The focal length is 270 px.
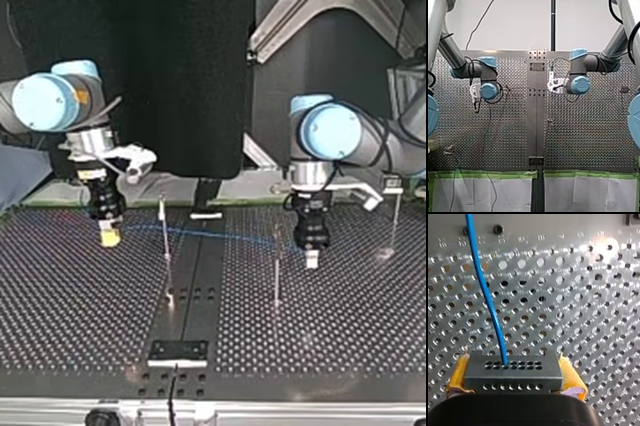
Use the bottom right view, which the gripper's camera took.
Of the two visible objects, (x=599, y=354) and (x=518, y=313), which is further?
(x=599, y=354)

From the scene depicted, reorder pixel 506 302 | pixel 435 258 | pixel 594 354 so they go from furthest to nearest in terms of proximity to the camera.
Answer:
pixel 594 354 → pixel 506 302 → pixel 435 258

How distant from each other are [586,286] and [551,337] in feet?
0.22

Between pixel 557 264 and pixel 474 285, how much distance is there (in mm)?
91

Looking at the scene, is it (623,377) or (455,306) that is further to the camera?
(623,377)

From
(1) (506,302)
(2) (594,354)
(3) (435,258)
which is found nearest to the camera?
(3) (435,258)

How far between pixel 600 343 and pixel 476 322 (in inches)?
5.70

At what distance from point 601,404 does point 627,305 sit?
0.414 feet

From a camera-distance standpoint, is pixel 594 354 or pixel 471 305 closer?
pixel 471 305

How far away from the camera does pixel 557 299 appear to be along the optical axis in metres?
0.30

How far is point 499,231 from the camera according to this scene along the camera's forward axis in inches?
10.56

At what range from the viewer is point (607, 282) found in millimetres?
296

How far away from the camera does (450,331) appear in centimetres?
29.0

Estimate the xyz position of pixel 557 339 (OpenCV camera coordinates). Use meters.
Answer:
(0.027, 0.023, 0.308)

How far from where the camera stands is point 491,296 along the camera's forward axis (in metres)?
0.28

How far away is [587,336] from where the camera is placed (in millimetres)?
311

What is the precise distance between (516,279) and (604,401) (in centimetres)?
18.6

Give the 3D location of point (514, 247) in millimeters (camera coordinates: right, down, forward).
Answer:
(-20, -74, 275)

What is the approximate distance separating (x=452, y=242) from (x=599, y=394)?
244mm

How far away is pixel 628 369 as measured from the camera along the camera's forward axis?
0.33m

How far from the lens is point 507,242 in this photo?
0.895 ft

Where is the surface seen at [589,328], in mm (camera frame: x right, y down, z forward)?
(62, 10, 308)

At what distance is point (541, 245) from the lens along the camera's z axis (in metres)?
0.28
